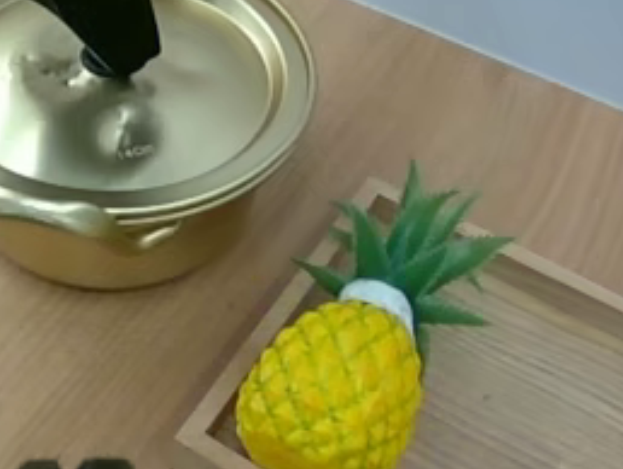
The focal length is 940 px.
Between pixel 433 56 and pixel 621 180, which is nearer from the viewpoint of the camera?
pixel 621 180

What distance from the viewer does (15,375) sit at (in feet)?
1.18

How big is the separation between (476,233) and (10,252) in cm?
20.0

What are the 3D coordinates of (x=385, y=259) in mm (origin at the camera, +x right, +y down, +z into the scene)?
(26, 9, 346)

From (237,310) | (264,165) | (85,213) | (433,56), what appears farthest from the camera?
(433,56)

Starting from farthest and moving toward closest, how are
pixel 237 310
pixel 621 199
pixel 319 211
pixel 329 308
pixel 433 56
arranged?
pixel 433 56, pixel 621 199, pixel 319 211, pixel 237 310, pixel 329 308

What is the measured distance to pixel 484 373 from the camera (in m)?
0.39

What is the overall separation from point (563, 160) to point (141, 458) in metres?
0.27

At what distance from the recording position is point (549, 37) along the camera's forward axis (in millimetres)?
518

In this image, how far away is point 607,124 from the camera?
1.689ft

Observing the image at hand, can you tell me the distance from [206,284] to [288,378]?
0.11 metres

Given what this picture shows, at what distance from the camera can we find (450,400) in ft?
1.24

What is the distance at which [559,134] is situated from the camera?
505 mm

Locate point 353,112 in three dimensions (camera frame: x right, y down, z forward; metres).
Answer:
(0.021, -0.063, 0.493)

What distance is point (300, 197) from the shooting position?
448mm

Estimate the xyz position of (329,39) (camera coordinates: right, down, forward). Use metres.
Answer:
(0.009, -0.108, 0.529)

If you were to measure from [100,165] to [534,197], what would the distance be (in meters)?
0.23

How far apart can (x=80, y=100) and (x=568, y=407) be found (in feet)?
0.74

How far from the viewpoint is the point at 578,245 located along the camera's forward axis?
455 mm

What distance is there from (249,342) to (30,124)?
11.9cm

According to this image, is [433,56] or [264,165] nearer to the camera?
[264,165]

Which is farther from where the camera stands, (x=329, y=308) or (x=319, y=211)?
(x=319, y=211)

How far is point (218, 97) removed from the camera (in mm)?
378
